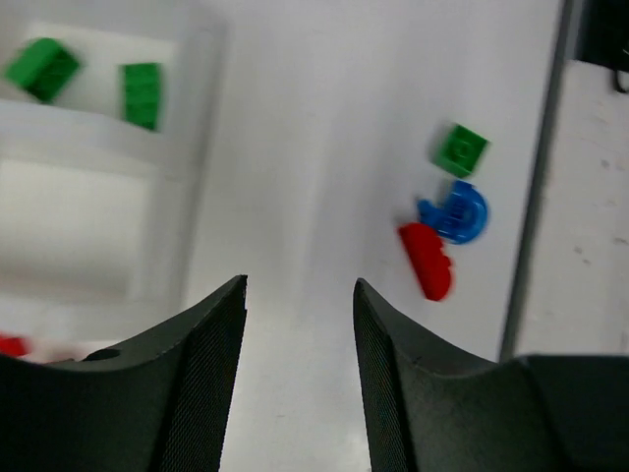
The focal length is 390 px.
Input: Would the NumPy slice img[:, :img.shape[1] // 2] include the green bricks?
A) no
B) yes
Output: B
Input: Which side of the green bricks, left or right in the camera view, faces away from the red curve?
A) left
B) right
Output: A
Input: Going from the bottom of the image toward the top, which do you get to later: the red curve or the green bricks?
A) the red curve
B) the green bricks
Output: B
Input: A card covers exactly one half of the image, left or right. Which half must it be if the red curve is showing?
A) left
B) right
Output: A
